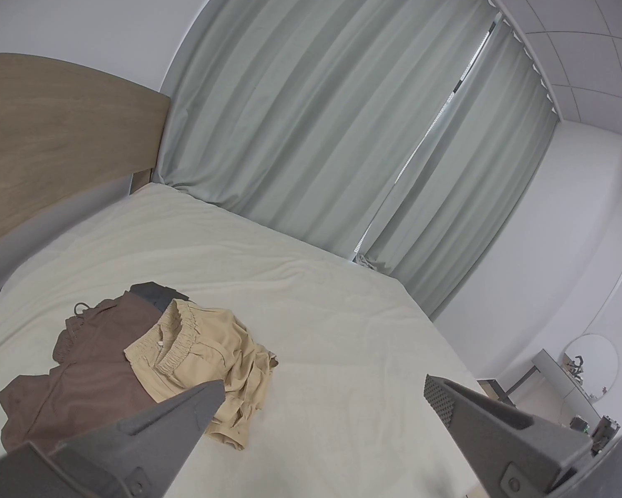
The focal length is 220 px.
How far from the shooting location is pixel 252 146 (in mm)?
1141

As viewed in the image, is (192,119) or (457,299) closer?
(192,119)

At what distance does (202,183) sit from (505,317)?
2667 mm

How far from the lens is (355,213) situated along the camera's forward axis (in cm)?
146.1

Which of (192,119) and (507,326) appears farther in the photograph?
(507,326)

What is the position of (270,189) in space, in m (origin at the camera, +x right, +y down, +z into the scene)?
(-0.242, -0.361, 1.282)

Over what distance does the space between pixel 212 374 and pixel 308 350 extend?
1.121ft

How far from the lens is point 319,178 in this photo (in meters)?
1.302

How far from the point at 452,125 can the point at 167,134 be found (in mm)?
1784

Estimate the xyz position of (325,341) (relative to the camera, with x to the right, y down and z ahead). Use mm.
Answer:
(47, 302, 665)

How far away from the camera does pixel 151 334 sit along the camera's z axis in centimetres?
34.3

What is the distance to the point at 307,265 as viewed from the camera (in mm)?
1136

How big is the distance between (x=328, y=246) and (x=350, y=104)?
934 mm

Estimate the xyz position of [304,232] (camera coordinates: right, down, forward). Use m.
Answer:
(-0.043, -0.112, 1.469)

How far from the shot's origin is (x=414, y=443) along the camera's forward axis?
0.412m

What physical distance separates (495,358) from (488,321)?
1.216ft

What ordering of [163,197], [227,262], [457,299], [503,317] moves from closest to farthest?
[227,262], [163,197], [503,317], [457,299]

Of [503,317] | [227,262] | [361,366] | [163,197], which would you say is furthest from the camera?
[503,317]

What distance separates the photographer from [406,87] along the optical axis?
44.16 inches

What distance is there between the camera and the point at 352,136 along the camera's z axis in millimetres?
1210

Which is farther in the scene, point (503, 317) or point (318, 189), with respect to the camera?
point (503, 317)

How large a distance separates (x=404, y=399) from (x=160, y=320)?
0.731m

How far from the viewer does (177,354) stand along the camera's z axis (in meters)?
0.294
